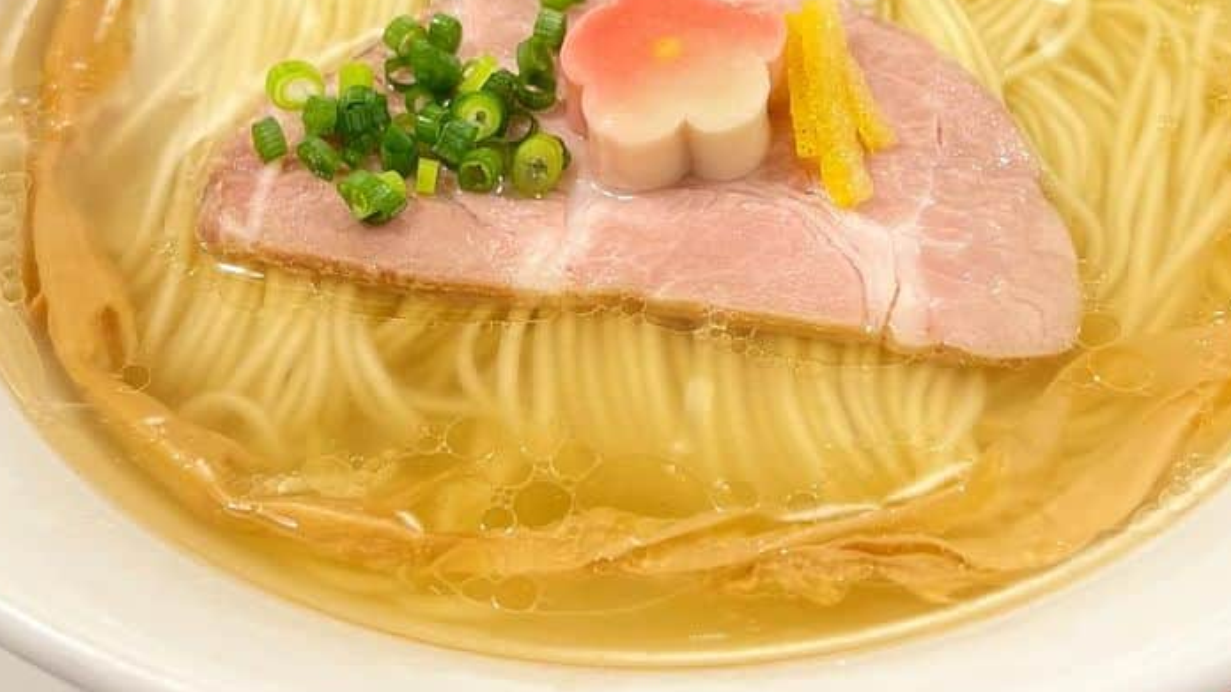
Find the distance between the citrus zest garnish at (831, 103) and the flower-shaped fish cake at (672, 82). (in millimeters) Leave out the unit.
22
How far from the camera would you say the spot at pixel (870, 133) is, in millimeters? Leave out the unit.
368
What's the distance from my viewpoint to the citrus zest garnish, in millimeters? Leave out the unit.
366
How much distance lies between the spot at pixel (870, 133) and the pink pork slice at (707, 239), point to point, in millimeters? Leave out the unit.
26
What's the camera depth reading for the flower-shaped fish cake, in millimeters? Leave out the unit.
359
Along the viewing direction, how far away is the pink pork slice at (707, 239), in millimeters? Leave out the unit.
358
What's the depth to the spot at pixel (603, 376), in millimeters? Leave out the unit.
353
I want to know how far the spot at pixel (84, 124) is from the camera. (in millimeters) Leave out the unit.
377
